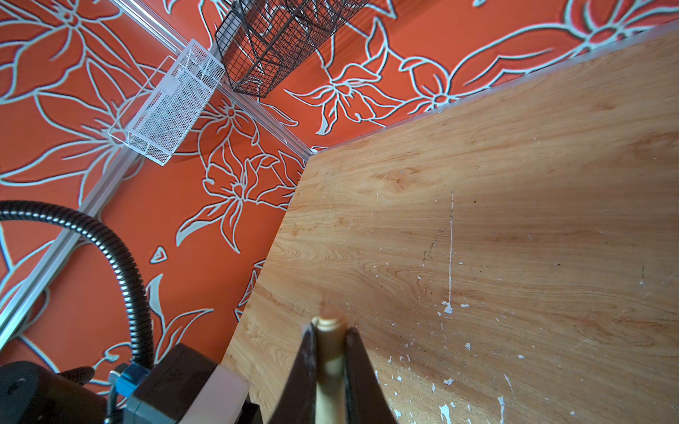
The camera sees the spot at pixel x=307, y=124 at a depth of 77.4 cm.
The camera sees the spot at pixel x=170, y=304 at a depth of 61.8 cm.
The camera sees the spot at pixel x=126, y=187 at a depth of 57.7 cm.
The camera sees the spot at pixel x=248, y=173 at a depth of 77.1 cm.
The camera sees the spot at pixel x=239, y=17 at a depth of 48.8 cm.
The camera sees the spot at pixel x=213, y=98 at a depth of 71.8 cm.
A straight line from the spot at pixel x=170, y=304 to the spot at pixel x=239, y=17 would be 65.9 cm long.
